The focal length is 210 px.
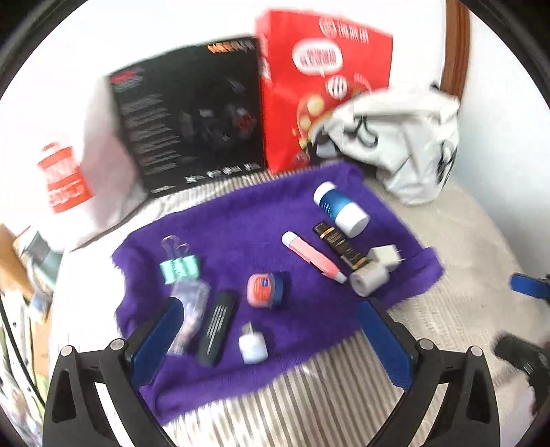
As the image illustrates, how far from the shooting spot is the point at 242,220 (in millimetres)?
279

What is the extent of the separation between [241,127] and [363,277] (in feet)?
0.857

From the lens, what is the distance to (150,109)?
211 millimetres

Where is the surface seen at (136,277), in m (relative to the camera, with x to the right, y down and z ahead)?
(-0.151, 0.044, 0.199)

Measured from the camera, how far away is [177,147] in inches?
10.75

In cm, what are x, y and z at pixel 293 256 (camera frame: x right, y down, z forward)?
(2.5, 2.1, 24.7)

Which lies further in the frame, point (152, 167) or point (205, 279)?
point (152, 167)

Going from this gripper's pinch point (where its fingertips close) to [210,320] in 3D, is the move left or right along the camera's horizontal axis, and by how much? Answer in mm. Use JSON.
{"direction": "left", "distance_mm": 60}

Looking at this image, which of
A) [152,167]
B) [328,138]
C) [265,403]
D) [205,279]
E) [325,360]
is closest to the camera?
[265,403]

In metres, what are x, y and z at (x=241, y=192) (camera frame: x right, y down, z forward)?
(-0.041, -0.061, 0.271)

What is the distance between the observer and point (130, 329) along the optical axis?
16.1cm

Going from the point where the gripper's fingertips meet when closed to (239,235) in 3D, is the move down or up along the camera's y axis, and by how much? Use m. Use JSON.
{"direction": "up", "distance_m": 0.039}

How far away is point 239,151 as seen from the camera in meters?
0.313

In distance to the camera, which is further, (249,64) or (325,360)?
(249,64)

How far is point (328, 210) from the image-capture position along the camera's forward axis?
265 mm

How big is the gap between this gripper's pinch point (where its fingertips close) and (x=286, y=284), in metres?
0.098

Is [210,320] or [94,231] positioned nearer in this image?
[210,320]

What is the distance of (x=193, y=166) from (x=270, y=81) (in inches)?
6.93

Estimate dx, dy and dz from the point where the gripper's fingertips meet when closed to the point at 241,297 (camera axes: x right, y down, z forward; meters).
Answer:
(-0.033, 0.028, 0.086)

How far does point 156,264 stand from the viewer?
235 mm

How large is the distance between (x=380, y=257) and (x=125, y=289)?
285mm

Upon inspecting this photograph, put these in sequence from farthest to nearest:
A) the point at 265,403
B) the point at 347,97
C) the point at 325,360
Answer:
the point at 347,97 → the point at 325,360 → the point at 265,403

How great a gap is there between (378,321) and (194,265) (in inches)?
7.76

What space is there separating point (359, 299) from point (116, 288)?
0.309 meters

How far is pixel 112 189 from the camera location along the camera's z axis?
0.245 m

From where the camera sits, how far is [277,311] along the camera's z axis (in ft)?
0.681

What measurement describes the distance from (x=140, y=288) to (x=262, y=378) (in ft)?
0.511
